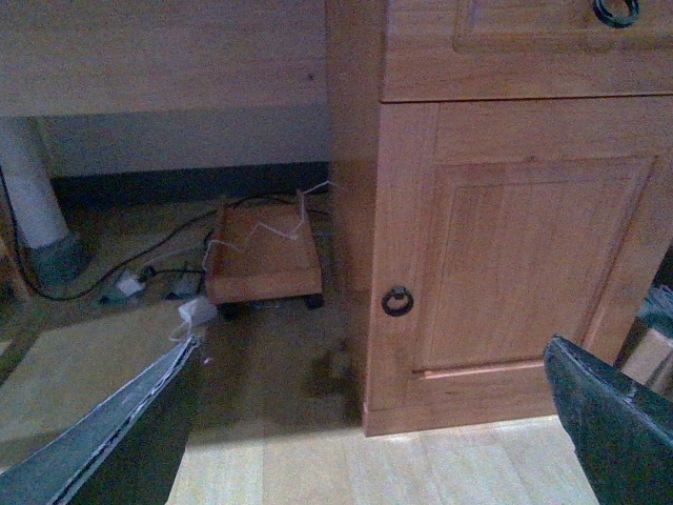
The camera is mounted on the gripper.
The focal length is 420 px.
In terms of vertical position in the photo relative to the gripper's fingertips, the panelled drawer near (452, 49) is further up.
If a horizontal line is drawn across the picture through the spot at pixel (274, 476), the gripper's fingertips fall above it.
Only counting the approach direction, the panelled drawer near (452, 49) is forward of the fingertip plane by 35 cm.
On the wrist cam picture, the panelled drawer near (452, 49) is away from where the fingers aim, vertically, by 4 cm up.
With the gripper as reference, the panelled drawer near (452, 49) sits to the right.
